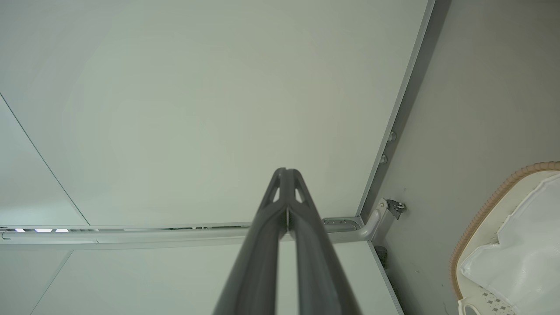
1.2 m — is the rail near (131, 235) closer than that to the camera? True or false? true
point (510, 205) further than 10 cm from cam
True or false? true
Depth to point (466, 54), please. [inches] 18.3 in
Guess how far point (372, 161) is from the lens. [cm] 74.2 cm
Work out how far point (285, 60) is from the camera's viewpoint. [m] 0.545 m
